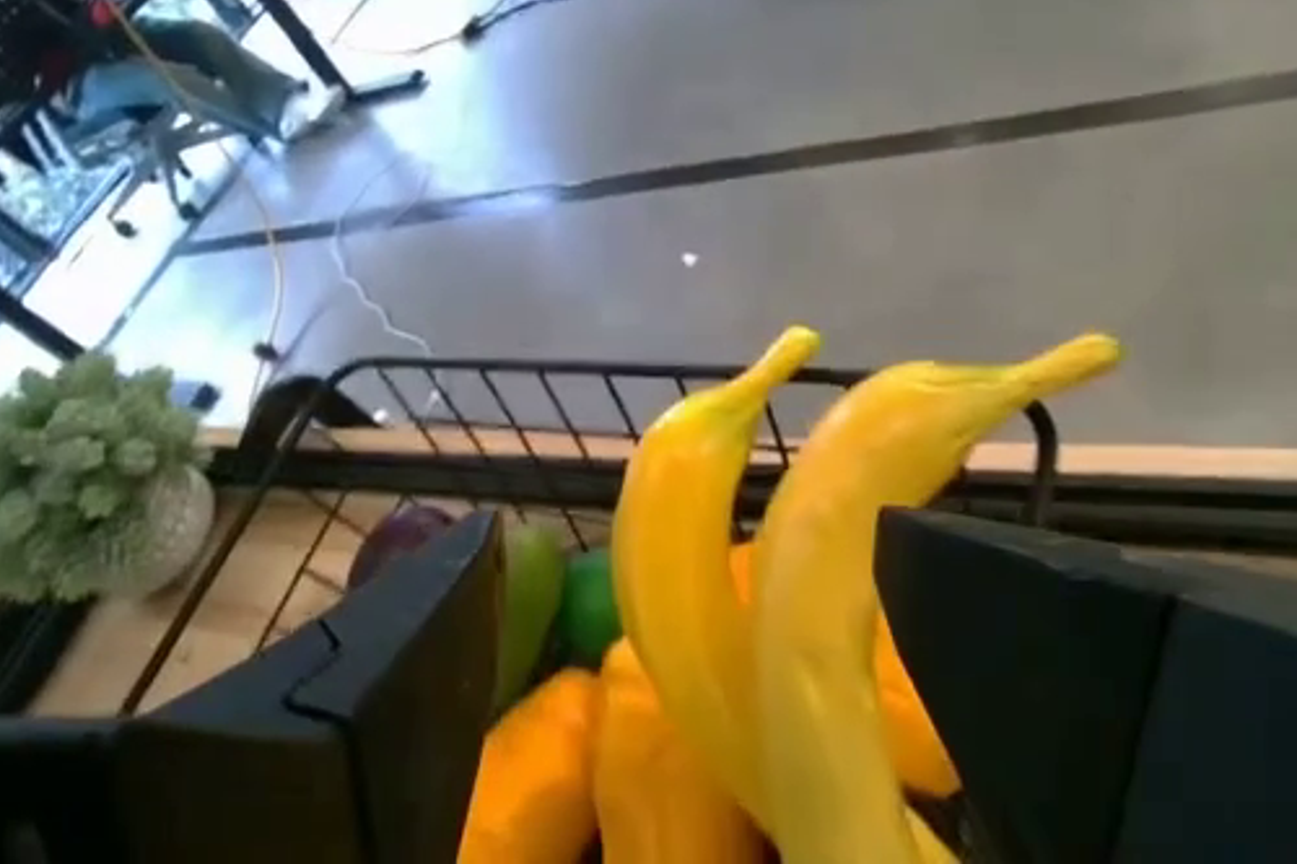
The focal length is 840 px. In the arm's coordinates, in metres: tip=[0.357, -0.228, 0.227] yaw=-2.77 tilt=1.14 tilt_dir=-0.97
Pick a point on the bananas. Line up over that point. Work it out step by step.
Bananas: at (813, 577)
Going straight down, the gripper lands at: (916, 823)
Error right in the picture ≈ -0.006 m
Error up in the picture ≈ 0.047 m
Picture right, in the arm's axes = (cos(yaw), sin(yaw)) = (cos(-2.77), sin(-2.77)) = (-0.932, -0.363)
Picture up, in the arm's axes = (-sin(yaw), cos(yaw)) = (0.363, -0.932)
Move = error right × picture right + error up × picture up = -0.006 × (-0.932, -0.363) + 0.047 × (0.363, -0.932) = (0.023, -0.042) m
New position = tip + move = (0.357, -0.228) + (0.023, -0.042) = (0.380, -0.270) m
Length of the move = √(0.023² + (-0.042)²) = 0.048 m
Lined up before the move (within 0.02 m)? 0.048 ≥ 0.02, so no
